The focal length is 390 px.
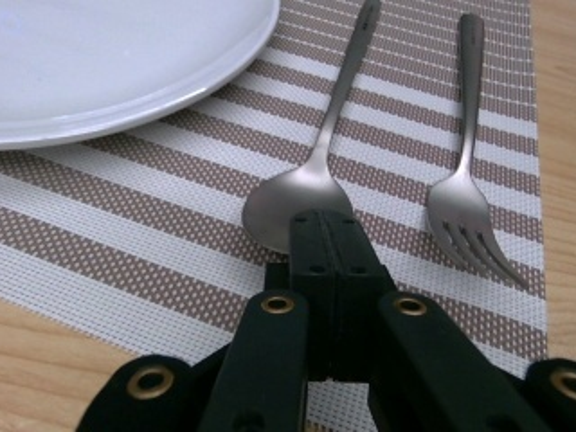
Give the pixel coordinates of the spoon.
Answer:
(303, 207)

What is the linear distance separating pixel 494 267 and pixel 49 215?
149 mm

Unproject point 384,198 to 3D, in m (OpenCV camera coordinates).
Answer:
(0.036, -0.006, 0.145)

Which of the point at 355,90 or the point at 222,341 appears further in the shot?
the point at 355,90

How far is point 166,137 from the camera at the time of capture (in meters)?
0.152

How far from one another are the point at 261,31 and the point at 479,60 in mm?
111

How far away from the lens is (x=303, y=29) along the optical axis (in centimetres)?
20.3

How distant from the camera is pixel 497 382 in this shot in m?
0.051

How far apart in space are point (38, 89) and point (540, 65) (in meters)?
0.241

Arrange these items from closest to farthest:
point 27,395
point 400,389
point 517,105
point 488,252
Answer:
point 400,389, point 27,395, point 488,252, point 517,105

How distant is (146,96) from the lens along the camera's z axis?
0.476ft

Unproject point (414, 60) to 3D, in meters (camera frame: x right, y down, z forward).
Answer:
(0.064, -0.079, 0.197)

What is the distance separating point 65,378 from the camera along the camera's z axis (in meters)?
0.102

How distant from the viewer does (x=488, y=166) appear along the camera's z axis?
16.0cm

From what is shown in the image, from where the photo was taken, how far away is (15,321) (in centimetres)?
10.9

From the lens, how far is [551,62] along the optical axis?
210mm

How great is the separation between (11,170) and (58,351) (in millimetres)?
71

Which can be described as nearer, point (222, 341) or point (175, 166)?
point (222, 341)
